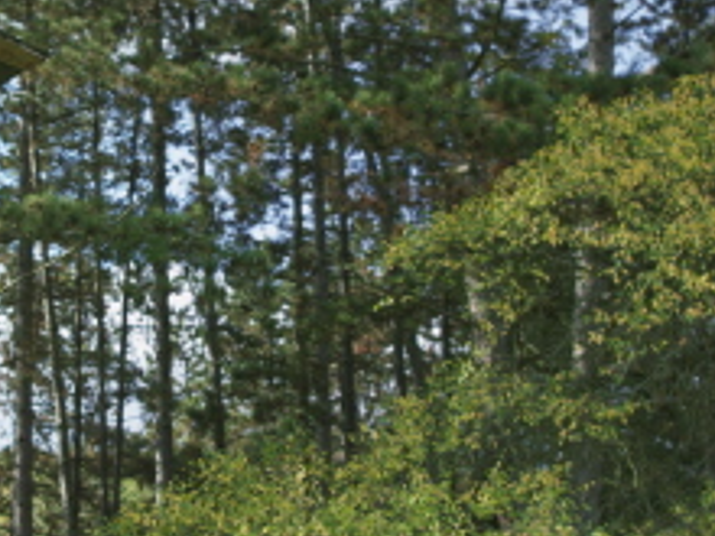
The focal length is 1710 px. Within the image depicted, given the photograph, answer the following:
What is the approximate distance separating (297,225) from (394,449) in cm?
1059

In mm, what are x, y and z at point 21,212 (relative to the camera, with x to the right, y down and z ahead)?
(-2945, -484, 14771)

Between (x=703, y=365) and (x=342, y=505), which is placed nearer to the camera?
(x=342, y=505)

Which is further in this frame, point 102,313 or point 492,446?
point 102,313

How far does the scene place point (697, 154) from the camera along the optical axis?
14355 mm

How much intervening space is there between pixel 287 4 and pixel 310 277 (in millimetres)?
4231

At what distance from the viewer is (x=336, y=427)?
986 inches

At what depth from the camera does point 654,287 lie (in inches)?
572

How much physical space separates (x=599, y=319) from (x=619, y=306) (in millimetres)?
422

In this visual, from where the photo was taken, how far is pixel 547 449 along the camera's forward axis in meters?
14.9

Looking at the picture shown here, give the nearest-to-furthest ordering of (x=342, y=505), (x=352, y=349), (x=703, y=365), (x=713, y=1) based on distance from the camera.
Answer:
(x=342, y=505)
(x=703, y=365)
(x=713, y=1)
(x=352, y=349)

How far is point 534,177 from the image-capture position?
14667 millimetres

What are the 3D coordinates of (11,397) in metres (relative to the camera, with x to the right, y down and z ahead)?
(-5.46, 2.06, 26.59)

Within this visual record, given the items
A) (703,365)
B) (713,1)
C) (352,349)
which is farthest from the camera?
(352,349)

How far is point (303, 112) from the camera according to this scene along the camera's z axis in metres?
15.4

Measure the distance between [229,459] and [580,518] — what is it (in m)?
2.93

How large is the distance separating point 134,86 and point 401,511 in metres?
6.35

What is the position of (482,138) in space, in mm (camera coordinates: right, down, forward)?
(1087, -1139, 15113)

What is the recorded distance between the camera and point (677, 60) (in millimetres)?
15595

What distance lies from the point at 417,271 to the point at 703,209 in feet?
9.97

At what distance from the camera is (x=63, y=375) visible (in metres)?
27.1

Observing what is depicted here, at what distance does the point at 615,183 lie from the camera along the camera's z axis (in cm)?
1439

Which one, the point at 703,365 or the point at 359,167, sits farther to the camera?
the point at 359,167
